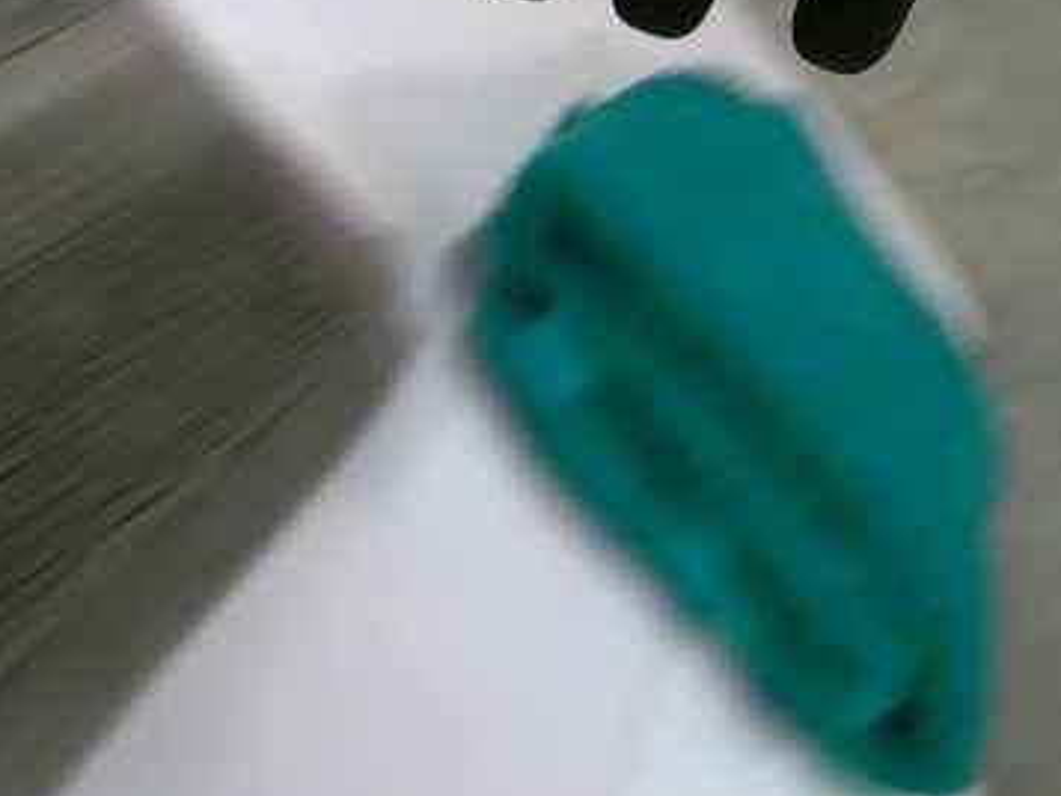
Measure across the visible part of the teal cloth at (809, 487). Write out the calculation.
Actual size ≈ 17.6 cm
Edge pixels: (559, 130), (983, 736)
Apparent size = √((983 − 559)² + (736 − 130)²) = 740 px
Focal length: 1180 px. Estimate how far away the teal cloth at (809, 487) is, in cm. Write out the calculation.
Distance from the camera = focal length × actual size / apparent size = 1180 × 17.6 / 740 = 28.1 cm
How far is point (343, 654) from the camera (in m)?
0.227
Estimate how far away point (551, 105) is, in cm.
40.3
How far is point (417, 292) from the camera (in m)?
0.299
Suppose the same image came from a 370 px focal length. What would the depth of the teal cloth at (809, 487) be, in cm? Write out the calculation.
Distance from the camera = focal length × actual size / apparent size = 370 × 17.6 / 740 = 8.8 cm
